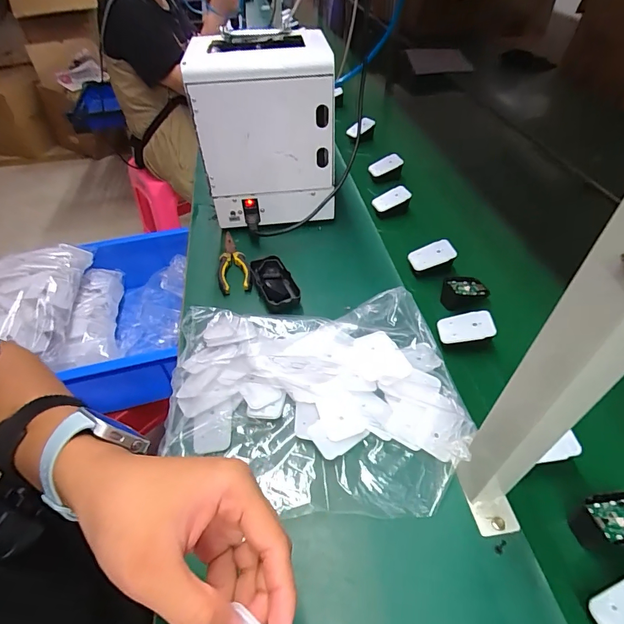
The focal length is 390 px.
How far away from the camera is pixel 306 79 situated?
1.780 feet

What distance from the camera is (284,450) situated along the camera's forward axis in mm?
443

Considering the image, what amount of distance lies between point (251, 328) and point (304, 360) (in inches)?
3.66

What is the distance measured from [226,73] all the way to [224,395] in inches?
17.23

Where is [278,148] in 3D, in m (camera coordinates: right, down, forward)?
(-0.053, -0.262, 0.627)

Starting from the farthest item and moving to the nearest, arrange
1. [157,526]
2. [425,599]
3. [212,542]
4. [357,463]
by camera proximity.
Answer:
[357,463] → [425,599] → [212,542] → [157,526]

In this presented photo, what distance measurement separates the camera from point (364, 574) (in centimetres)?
35.5

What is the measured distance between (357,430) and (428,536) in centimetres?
12.1

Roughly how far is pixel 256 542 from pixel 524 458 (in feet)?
0.79

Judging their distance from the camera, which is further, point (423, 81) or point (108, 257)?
point (423, 81)

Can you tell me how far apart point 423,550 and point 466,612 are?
0.05m

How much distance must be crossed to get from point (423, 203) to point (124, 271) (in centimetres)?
95.2

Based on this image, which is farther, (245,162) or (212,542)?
(245,162)

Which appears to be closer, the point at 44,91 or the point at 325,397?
the point at 325,397

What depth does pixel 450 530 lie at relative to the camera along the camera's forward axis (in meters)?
0.38

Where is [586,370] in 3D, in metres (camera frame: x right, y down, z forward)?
(0.164, 0.035, 0.233)

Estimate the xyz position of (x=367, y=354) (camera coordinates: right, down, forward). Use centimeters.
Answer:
(7.0, 5.3, 49.2)

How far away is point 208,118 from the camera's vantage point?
586 mm

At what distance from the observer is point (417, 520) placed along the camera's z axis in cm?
38.6

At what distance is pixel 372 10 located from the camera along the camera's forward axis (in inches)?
78.96

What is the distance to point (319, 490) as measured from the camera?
414 millimetres

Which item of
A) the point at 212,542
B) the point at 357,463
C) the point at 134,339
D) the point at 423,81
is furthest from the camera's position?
the point at 423,81

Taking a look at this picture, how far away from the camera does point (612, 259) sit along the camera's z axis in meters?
0.20
